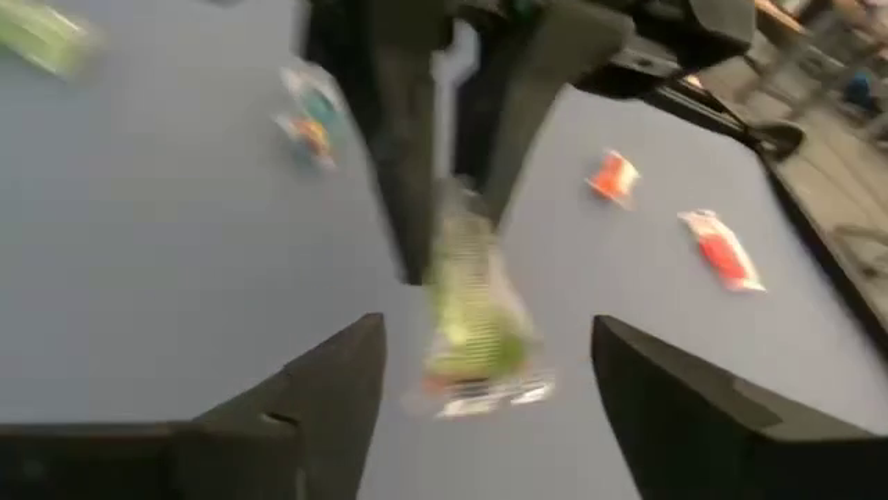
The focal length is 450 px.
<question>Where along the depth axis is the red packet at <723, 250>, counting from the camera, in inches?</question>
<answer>13.8</answer>
